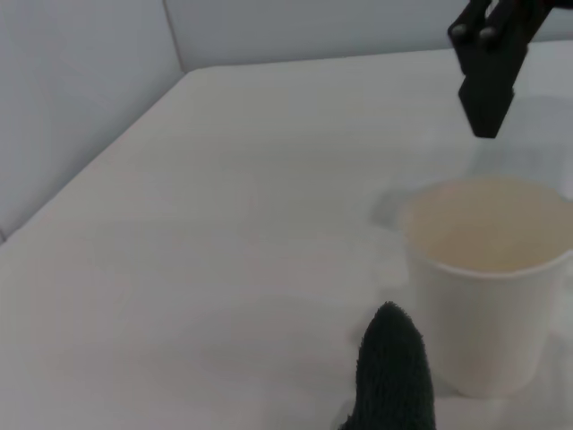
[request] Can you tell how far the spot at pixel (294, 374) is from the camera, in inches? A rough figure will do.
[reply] The depth is 11 inches.
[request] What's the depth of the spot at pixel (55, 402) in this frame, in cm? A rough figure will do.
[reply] Estimated at 29 centimetres.
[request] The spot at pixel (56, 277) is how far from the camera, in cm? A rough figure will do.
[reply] The camera is 38 centimetres from the spot at pixel (56, 277).
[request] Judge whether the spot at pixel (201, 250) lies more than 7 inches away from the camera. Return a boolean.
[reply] true
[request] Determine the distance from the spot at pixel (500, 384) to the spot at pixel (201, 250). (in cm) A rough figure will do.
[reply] roughly 21 centimetres
